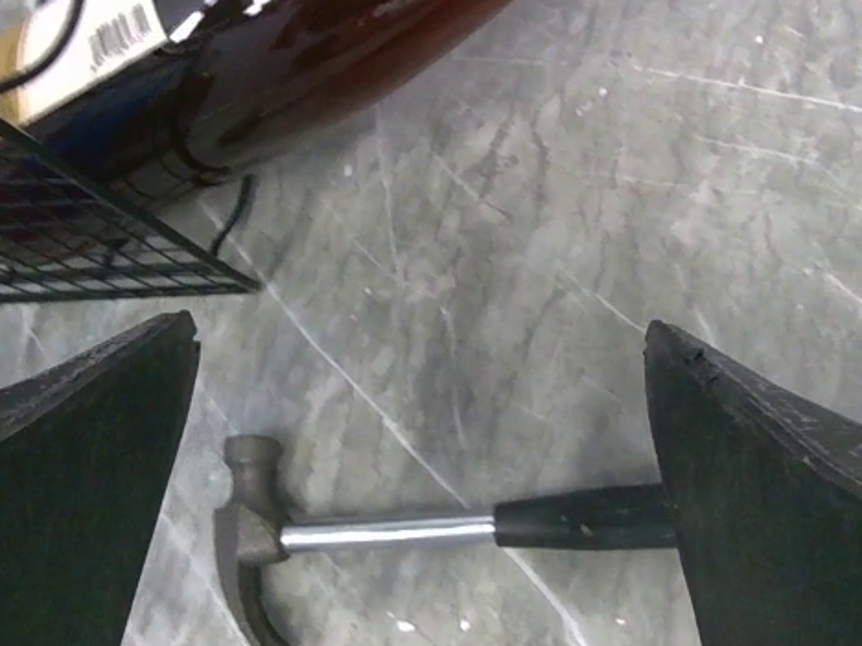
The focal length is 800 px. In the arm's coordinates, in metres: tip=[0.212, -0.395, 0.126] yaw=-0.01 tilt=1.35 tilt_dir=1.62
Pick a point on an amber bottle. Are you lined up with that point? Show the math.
Amber bottle: pixel (282, 8)
Going straight down, the gripper lands at: (511, 451)
Error right in the image ~ -0.045 m
Error up in the image ~ 0.101 m
Image right, in the arm's axes = (cos(yaw), sin(yaw)) = (cos(-0.01), sin(-0.01)) = (1.000, -0.010)
Image up, in the arm's axes = (-sin(yaw), cos(yaw)) = (0.010, 1.000)
Move = error right * image right + error up * image up = -0.045 * (1.000, -0.010) + 0.101 * (0.010, 1.000) = (-0.044, 0.101) m
New position = tip + move = (0.212, -0.395) + (-0.044, 0.101) = (0.168, -0.294) m
Distance to move = sqrt((-0.044)**2 + 0.101**2) = 0.110 m
Lined up (within 0.02 m)? 0.110 >= 0.02, so no
